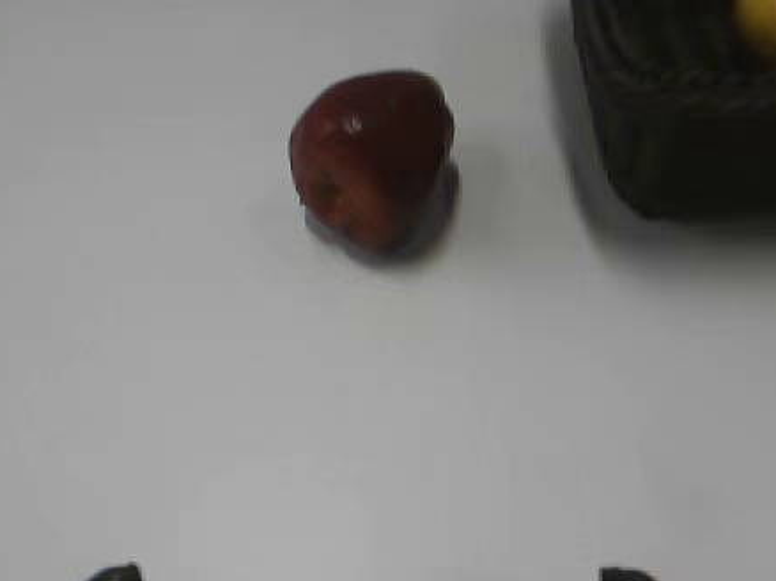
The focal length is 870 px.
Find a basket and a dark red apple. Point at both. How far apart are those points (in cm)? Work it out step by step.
Basket: at (741, 153), depth ≈ 36.6 cm
Dark red apple: at (374, 156), depth ≈ 37.4 cm
Gap in the image plane ≈ 15.3 cm
Depth gap = 37.4 - 36.6 = 0.8 cm
Total distance = √(gap in the image plane² + depth gap²) = √(15.3² + 0.8²) = 15.3 cm
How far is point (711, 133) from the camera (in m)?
0.35
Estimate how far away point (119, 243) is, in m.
0.44
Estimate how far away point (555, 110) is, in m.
0.46
